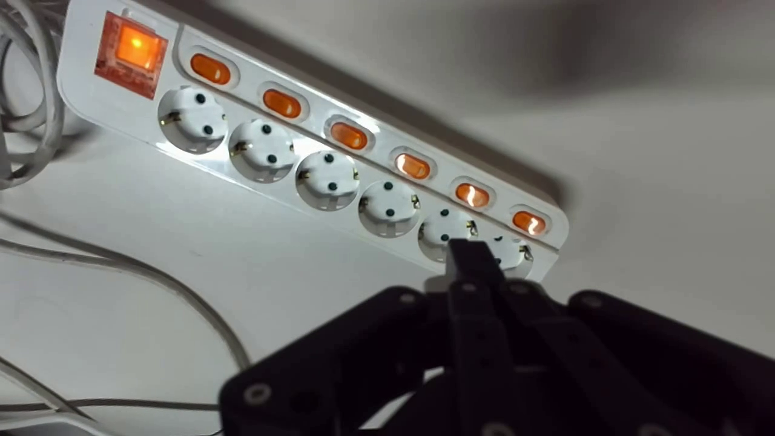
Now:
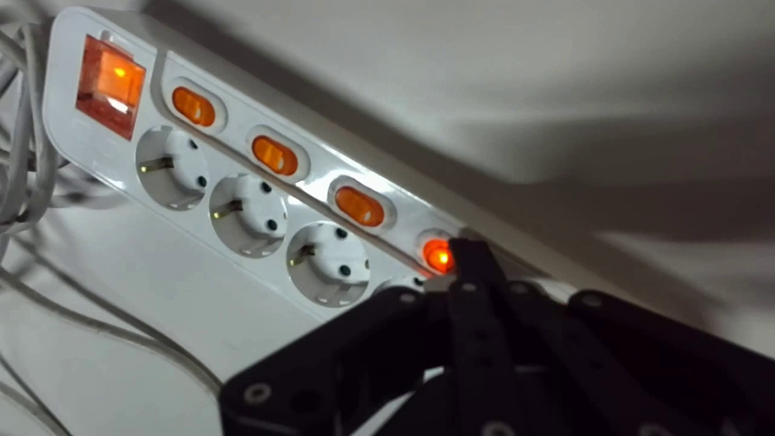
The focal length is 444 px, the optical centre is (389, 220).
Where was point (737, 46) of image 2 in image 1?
[530, 0]
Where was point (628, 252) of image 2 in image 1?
[481, 136]
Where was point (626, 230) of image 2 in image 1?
[479, 121]
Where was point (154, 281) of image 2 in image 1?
[113, 208]
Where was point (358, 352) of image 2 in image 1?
on the gripper
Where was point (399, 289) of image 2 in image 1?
on the gripper
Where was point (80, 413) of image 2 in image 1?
[37, 349]
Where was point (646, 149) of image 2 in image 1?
[486, 67]
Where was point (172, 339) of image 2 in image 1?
[136, 258]
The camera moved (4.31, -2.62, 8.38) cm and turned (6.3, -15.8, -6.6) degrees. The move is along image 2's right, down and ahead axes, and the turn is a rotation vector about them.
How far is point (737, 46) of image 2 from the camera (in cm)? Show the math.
Same point in image 1: (530, 0)
Lens distortion: small
Corrected for the turn = (530, 0) rotated by (-6.3, 15.8, 6.6) degrees = (696, 58)
Parallax in x = 696 - 737 = -41 px
Pixels from centre = 696 - 389 = 307 px
Depth = (focal length * move right - pixels from centre * move ahead) / parallax = (444 * 4.31 - 307 * 8.38) / (-41) = (1913.64 - 2572.66) / (-41) = -659.02 / (-41) = 16.1 cm
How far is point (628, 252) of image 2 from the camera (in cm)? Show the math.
Same point in image 1: (481, 136)
Lens distortion: small
Corrected for the turn = (481, 136) rotated by (-6.3, 15.8, 6.6) degrees = (625, 199)
Parallax in y = 199 - 252 = -53 px
Pixels from centre = 199 - 220 = -21 px
Depth = (focal length * move down - pixels from centre * move ahead) / parallax = (444 * (-2.62) - (-21) * 8.38) / (-53) = (-1163.28 - (-175.98)) / (-53) = -987.3 / (-53) = 18.6 cm
